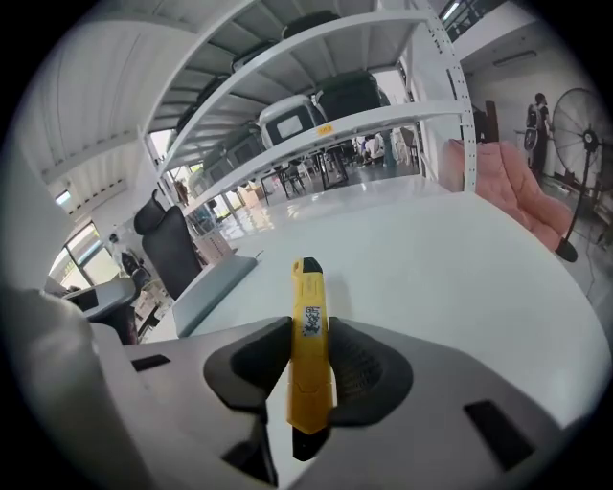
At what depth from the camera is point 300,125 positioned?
0.610m

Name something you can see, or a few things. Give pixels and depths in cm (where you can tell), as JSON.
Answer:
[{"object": "white table", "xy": [460, 258]}, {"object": "yellow utility knife", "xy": [308, 325], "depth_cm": 10.3}]

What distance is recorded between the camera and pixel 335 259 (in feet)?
0.803

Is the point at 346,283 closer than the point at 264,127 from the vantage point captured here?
Yes

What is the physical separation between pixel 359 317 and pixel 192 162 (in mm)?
1929

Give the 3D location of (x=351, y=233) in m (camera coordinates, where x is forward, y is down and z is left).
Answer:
(0.294, -0.032, -0.088)

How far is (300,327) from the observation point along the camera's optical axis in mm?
102

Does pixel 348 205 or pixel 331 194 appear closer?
pixel 348 205

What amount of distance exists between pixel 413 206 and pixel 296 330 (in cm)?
36.6

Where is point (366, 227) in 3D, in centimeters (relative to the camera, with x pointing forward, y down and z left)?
(29.3, -4.5, -12.2)

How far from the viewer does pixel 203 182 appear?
3.269 ft

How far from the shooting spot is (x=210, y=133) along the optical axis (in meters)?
0.843

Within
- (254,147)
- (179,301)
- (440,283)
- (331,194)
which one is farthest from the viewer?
(331,194)

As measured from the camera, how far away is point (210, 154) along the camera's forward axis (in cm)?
85.4

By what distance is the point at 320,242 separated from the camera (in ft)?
1.001

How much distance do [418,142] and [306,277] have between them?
1321mm

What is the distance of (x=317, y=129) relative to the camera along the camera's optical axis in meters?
0.487

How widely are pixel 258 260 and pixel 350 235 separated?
218 millimetres
